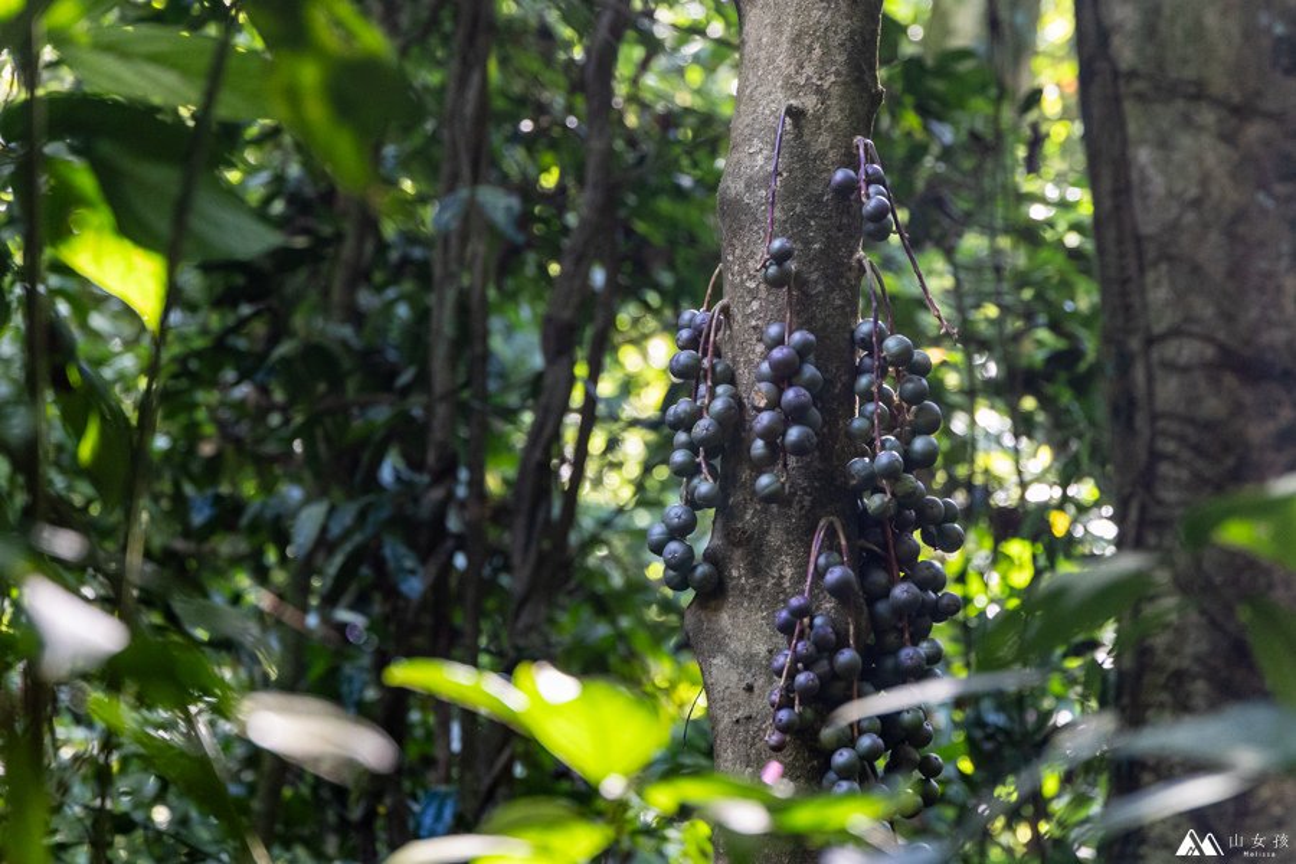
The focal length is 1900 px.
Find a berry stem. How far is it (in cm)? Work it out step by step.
Position in the image: (903, 235)
Edges: (860, 138), (955, 340)
Span in pixels = sqrt((955 - 860)^2 + (340 - 138)^2) = 223 px
Physical span ≈ 17.0 cm
Depth = focal length * physical span / span in pixels = 1900 * 17.0 / 223 = 144.8 cm
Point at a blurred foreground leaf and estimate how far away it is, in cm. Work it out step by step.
Position in the image: (164, 68)
Edges: (55, 45), (262, 88)
Span in pixels = sqrt((262 - 55)^2 + (88 - 45)^2) = 211 px
Physical span ≈ 11.2 cm
Depth = focal length * physical span / span in pixels = 1900 * 11.2 / 211 = 100.9 cm
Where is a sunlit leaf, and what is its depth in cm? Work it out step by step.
Position in the image: (932, 693)
Edges: (828, 716), (1041, 673)
Span in pixels = sqrt((1041 - 828)^2 + (716 - 673)^2) = 217 px
Physical span ≈ 9.7 cm
Depth = focal length * physical span / span in pixels = 1900 * 9.7 / 217 = 84.9 cm
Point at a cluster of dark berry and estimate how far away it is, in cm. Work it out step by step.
Position in the image: (879, 588)
Edges: (848, 791), (905, 337)
Span in pixels = sqrt((905 - 848)^2 + (791 - 337)^2) = 458 px
Physical span ≈ 33.4 cm
Depth = focal length * physical span / span in pixels = 1900 * 33.4 / 458 = 138.6 cm
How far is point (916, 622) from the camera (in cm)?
139.9
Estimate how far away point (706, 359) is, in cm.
144.1
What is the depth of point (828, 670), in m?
1.336
